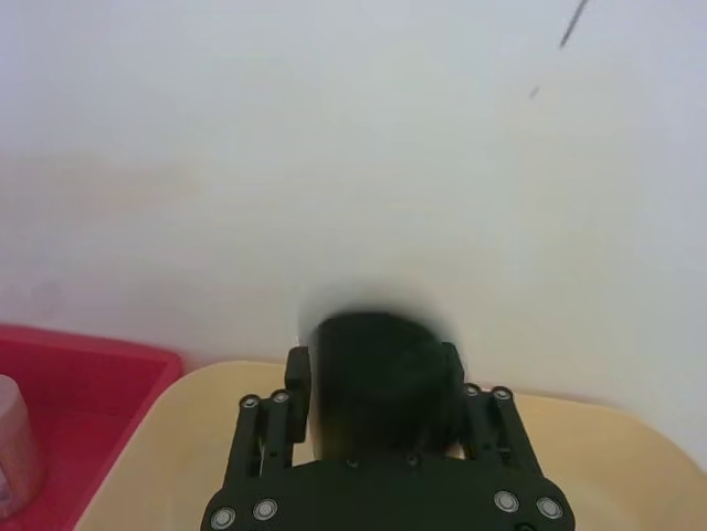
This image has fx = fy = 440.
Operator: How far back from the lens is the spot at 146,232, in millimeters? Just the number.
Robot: 293
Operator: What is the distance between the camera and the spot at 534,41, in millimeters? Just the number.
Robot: 212
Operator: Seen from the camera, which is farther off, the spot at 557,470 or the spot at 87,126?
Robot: spot at 557,470
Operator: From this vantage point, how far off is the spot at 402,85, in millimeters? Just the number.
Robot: 230
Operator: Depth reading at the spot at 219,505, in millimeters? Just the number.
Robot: 99
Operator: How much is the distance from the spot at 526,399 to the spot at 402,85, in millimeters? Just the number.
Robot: 236
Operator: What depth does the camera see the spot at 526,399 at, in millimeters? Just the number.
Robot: 318
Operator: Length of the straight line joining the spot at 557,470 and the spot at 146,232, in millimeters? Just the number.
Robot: 352
